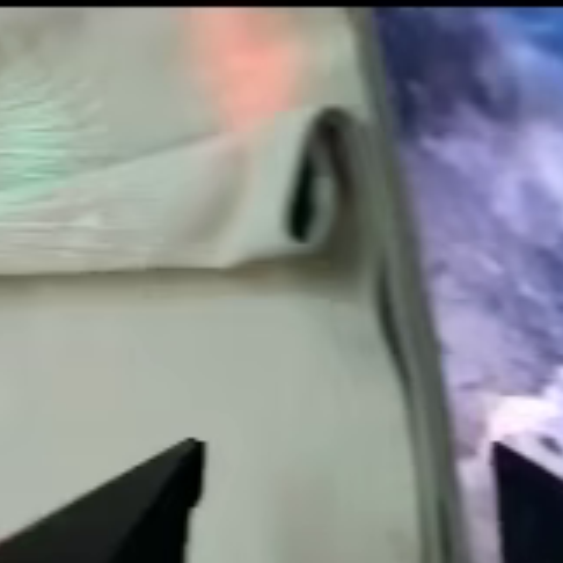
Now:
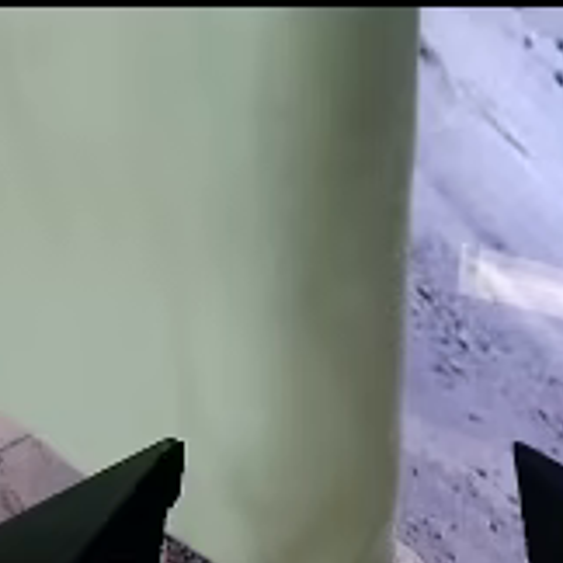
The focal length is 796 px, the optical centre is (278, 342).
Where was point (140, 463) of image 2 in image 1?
on the gripper
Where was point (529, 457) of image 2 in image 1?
on the gripper
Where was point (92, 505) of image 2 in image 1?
on the gripper
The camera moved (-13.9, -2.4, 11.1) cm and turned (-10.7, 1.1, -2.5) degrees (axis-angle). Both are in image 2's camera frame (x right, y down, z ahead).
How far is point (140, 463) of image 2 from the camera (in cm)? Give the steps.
In image 1: it moves with the camera, so can't triangulate
Depth ≈ 15.0 cm
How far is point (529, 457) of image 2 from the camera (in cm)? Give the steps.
In image 1: it moves with the camera, so can't triangulate
Depth ≈ 15.7 cm
